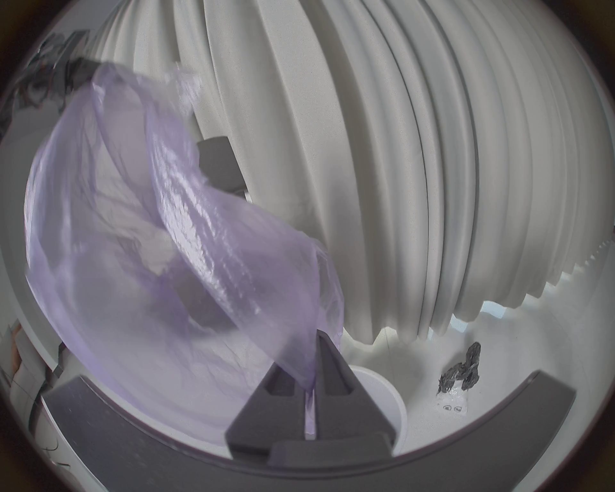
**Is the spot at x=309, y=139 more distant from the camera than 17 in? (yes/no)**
no

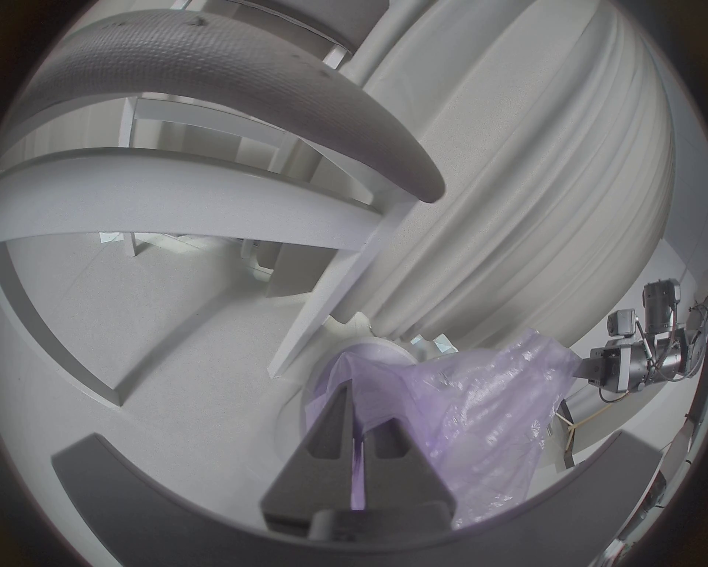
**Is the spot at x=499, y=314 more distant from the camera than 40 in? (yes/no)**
no

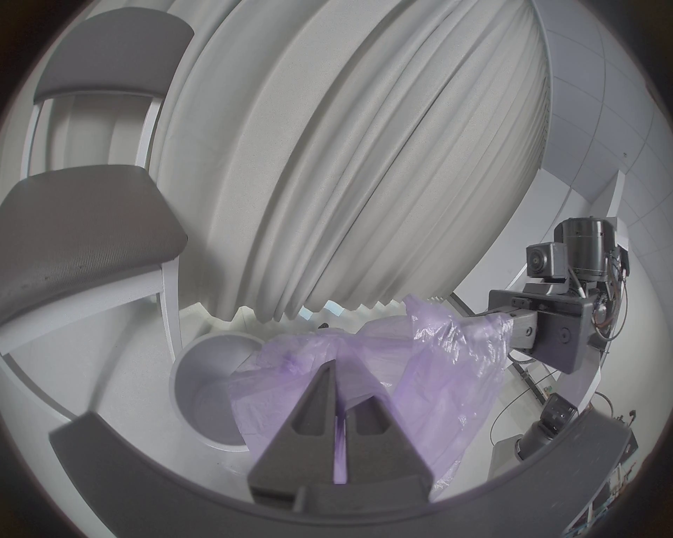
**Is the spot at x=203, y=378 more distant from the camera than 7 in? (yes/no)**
yes

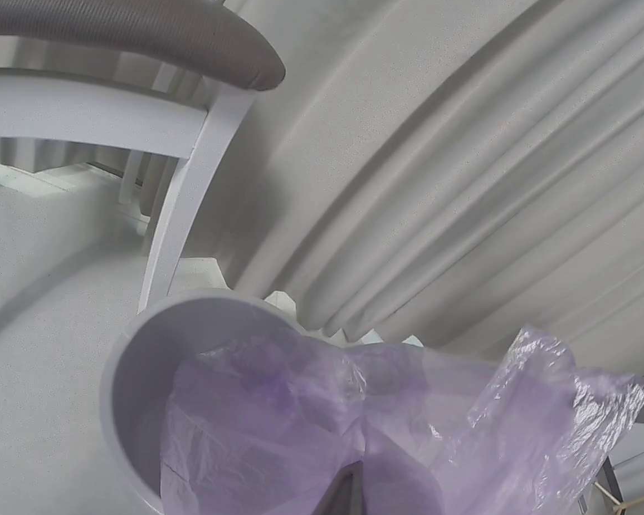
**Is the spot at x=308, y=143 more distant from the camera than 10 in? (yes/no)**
yes

